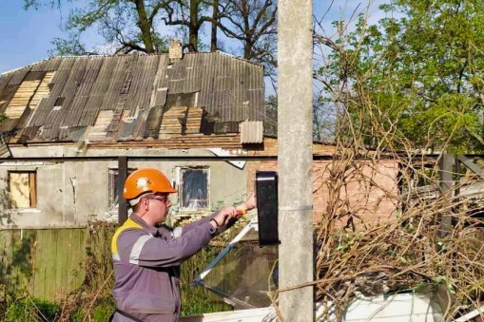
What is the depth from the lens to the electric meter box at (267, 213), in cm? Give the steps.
Opposite edges: (266, 170), (268, 245)
Physical size parallel to the image plane ≈ 33.0 cm
Apparent size = √((268 − 266)² + (245 − 170)²) = 75 px
Focal length ≈ 530 px
Distance = focal length × physical size ÷ apparent size = 530 × 33.0 ÷ 75 = 233.2 cm
